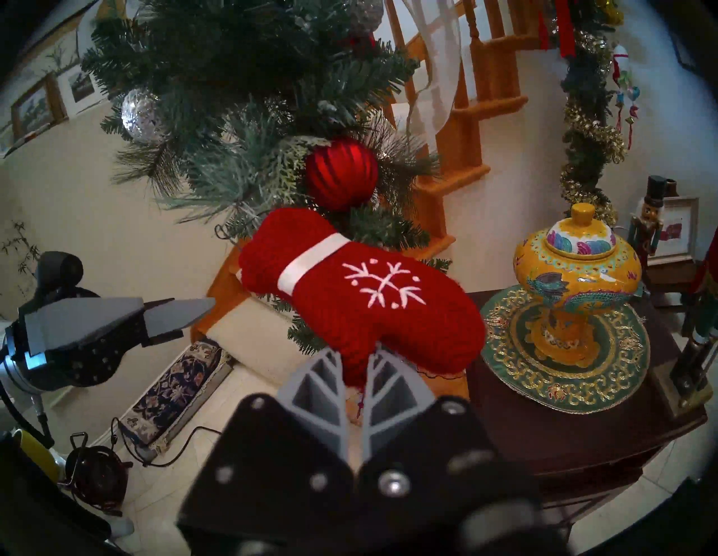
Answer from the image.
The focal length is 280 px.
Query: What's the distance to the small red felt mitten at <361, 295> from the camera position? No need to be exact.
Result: 109mm
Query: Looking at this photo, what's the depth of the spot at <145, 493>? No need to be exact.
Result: 977mm
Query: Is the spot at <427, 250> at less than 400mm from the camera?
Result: No
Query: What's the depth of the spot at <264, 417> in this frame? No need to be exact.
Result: 69mm
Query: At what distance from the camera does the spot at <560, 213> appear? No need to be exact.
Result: 975mm
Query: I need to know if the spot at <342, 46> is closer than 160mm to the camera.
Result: No
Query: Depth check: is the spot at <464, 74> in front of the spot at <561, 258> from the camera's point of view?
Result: No
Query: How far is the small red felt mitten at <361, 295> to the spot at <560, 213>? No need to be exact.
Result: 1209mm
